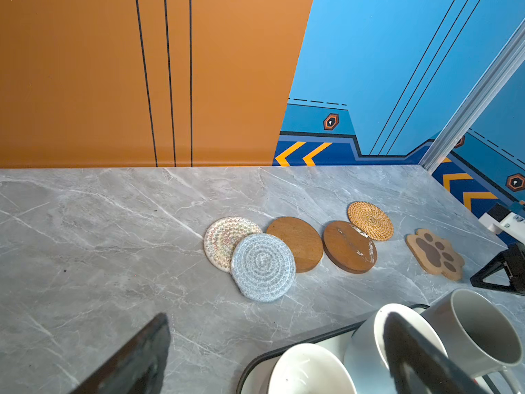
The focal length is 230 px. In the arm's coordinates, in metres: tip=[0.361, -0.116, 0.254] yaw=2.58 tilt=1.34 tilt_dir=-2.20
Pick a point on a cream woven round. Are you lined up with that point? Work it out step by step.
Cream woven round: at (225, 233)
Going straight down, the gripper lands: below the image
Offset right in the image ≈ -0.033 m
Offset up in the image ≈ 0.229 m
Image right, in the arm's axes = (cos(yaw), sin(yaw)) = (cos(2.58), sin(2.58)) = (-0.846, 0.533)
Image up, in the arm's axes = (-sin(yaw), cos(yaw)) = (-0.533, -0.846)
Move = offset right · image right + offset up · image up = -0.033 · (-0.846, 0.533) + 0.229 · (-0.533, -0.846) = (-0.094, -0.211) m
Target = tip + move = (0.361, -0.116) + (-0.094, -0.211) = (0.267, -0.327) m
Length of the move = √((-0.094)² + (-0.211)²) = 0.231 m
Lined up (within 0.02 m)? 0.231 ≥ 0.02, so no
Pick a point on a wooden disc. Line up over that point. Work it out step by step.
Wooden disc: at (291, 229)
Going straight down, the gripper lands: below the image
Offset right in the image ≈ 0.088 m
Offset up in the image ≈ 0.258 m
Image right, in the arm's axes = (cos(yaw), sin(yaw)) = (cos(2.58), sin(2.58)) = (-0.846, 0.533)
Image up, in the arm's axes = (-sin(yaw), cos(yaw)) = (-0.533, -0.846)
Move = offset right · image right + offset up · image up = 0.088 · (-0.846, 0.533) + 0.258 · (-0.533, -0.846) = (-0.212, -0.171) m
Target = tip + move = (0.361, -0.116) + (-0.212, -0.171) = (0.149, -0.287) m
Length of the move = √((-0.212)² + (-0.171)²) = 0.272 m
Lined up already (within 0.02 m)? 0.272 ≥ 0.02, so no
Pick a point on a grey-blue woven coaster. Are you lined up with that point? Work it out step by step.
Grey-blue woven coaster: at (264, 260)
Going straight down, the gripper lands: below the image
Offset right in the image ≈ 0.036 m
Offset up in the image ≈ 0.183 m
Image right, in the arm's axes = (cos(yaw), sin(yaw)) = (cos(2.58), sin(2.58)) = (-0.846, 0.533)
Image up, in the arm's axes = (-sin(yaw), cos(yaw)) = (-0.533, -0.846)
Move = offset right · image right + offset up · image up = 0.036 · (-0.846, 0.533) + 0.183 · (-0.533, -0.846) = (-0.128, -0.136) m
Target = tip + move = (0.361, -0.116) + (-0.128, -0.136) = (0.233, -0.252) m
Length of the move = √((-0.128)² + (-0.136)²) = 0.187 m
Lined up (within 0.02 m)? 0.187 ≥ 0.02, so no
